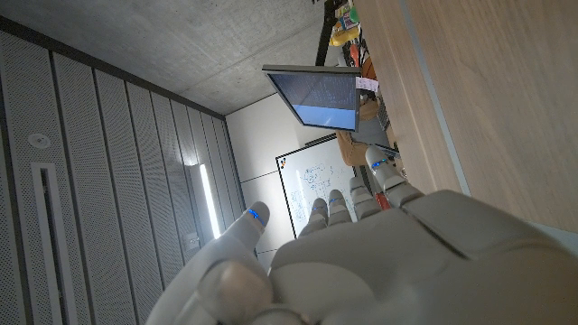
Question: Depth reading at pixel (506, 95)? No need to be exact.
Answer: 16 centimeters

Question: Depth reading at pixel (447, 138)? No need to be exact.
Answer: 27 centimeters

Question: Depth reading at pixel (60, 21)? No need to be exact.
Answer: 110 centimeters

